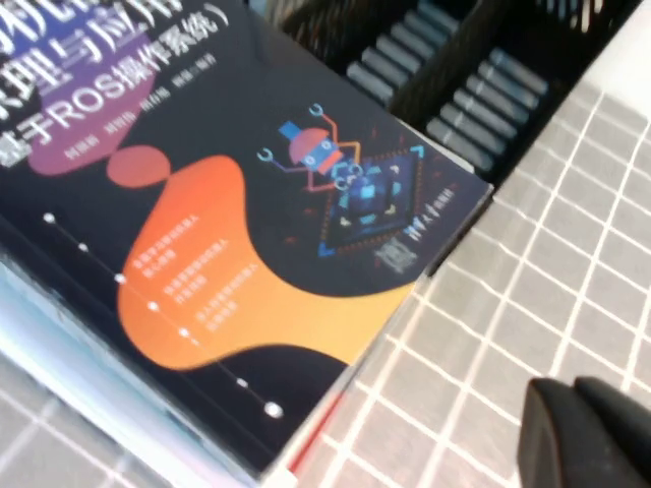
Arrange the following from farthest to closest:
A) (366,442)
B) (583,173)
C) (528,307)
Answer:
(583,173) → (528,307) → (366,442)

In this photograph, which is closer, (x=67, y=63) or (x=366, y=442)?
(x=67, y=63)

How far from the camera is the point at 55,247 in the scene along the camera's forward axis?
23.7 centimetres

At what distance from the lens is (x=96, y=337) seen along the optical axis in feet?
0.76

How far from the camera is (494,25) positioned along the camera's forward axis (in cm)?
51.9

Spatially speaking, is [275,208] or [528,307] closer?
[275,208]

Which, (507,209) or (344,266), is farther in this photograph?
(507,209)

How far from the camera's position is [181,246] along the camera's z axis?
0.817 ft

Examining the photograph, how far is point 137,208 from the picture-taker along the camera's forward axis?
0.25 m

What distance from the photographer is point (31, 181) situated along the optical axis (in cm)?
24.7

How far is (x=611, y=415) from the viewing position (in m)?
0.10

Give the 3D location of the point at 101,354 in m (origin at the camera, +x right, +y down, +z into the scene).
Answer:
(-0.098, 0.043, 0.274)

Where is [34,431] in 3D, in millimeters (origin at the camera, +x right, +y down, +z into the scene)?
(-151, 91, 325)

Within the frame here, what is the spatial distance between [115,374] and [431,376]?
198 mm

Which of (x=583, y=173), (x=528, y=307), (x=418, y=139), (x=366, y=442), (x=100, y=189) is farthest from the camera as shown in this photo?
(x=583, y=173)

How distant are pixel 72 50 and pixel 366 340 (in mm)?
186

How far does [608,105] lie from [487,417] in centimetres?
34.6

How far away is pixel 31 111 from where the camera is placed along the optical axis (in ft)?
0.86

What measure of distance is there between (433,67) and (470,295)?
158 millimetres

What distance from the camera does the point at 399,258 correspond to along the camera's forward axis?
0.885 feet

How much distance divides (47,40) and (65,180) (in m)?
0.08

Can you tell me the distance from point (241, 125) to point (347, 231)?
0.07 meters

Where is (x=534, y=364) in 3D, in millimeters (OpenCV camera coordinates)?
(143, 73, 421)
